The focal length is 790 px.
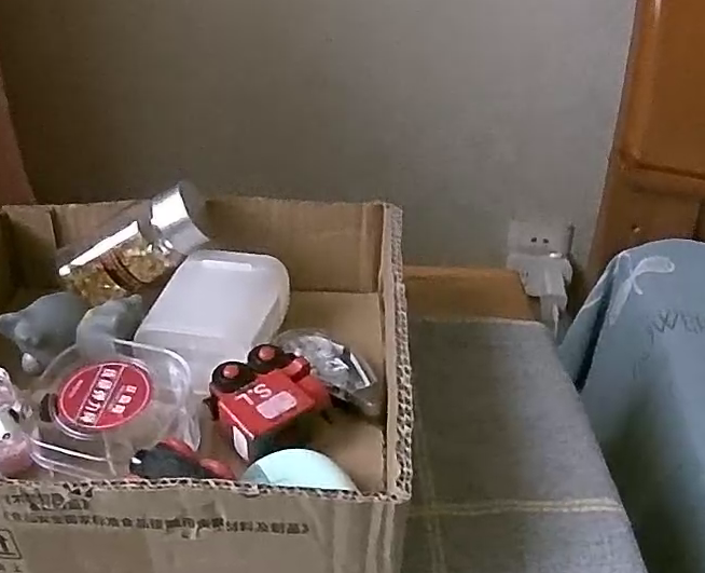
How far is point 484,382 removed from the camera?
464 millimetres

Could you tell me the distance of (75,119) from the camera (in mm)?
1023

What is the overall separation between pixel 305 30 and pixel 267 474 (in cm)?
74.2

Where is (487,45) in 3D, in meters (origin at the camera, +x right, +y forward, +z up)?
(0.168, 0.963, 0.303)

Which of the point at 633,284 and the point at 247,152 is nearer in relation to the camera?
the point at 633,284

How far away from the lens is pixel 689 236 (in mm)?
844

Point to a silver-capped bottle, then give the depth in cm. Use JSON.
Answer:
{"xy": [130, 247], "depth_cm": 45.5}

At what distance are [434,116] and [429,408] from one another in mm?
644

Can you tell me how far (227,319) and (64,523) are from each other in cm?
14.9

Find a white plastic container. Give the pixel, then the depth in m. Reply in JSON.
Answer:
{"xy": [217, 307], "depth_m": 0.410}

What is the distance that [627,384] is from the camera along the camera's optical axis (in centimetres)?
75.2

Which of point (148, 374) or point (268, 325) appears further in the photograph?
point (268, 325)

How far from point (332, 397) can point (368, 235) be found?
12.8 cm

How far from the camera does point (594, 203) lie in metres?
1.063

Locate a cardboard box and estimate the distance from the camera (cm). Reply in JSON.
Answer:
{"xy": [120, 549], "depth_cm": 28.9}

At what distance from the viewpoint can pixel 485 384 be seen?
461 millimetres

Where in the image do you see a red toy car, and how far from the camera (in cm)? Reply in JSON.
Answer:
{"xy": [271, 398], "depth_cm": 36.8}

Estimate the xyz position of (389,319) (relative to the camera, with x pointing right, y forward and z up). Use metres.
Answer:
(0.018, 0.396, -0.016)

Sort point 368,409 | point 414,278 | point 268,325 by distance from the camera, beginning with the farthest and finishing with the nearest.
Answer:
1. point 414,278
2. point 268,325
3. point 368,409

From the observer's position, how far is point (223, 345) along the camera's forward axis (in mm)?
392

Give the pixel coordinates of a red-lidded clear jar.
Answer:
(104, 398)

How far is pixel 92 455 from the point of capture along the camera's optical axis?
0.330 metres
